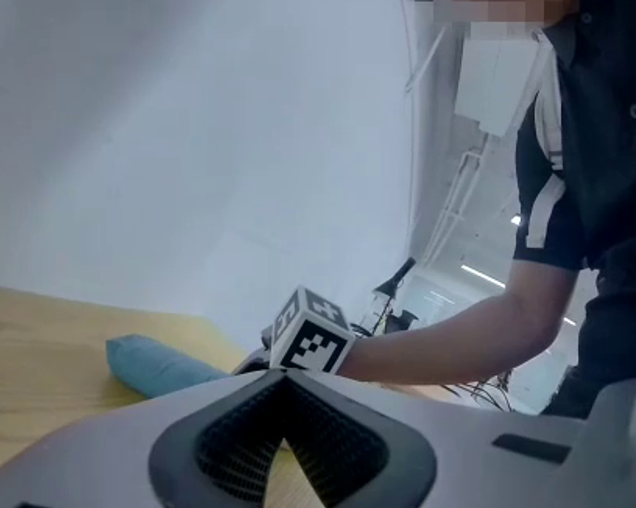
Is pixel x=384, y=97 at less than 200 cm from the camera? Answer in JSON.
Answer: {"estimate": true}
Give an estimate of the distance between pixel x=272, y=296 and pixel x=286, y=328. Give it in cm. Answer in JSON.
Answer: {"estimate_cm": 62.9}
If you stretched a string from pixel x=454, y=264 straight to pixel x=457, y=105, how long would it be, in cm? Answer in JSON.
Answer: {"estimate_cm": 446.3}
What is the distance between the camera and pixel x=388, y=161, in cm? Answer in JSON.
Answer: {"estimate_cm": 134.5}
Which one is farther, camera-wise: pixel x=220, y=66 or pixel x=286, y=328? Answer in JSON.
Answer: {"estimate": "pixel x=220, y=66"}
